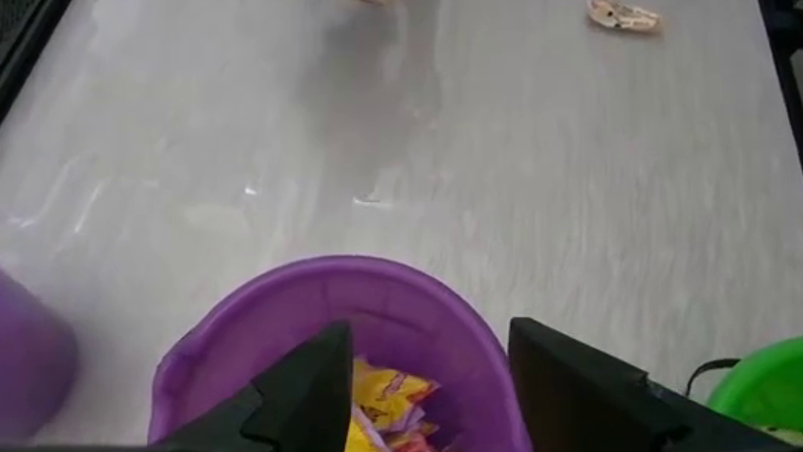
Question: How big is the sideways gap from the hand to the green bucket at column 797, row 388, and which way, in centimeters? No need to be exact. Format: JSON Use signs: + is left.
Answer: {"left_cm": -20}

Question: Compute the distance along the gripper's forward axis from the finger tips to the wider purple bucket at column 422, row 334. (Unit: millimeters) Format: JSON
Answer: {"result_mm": 148}

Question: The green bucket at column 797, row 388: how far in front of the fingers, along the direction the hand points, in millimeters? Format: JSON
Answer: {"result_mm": 117}

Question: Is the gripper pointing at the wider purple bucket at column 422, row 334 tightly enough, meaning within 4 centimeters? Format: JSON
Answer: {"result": false}

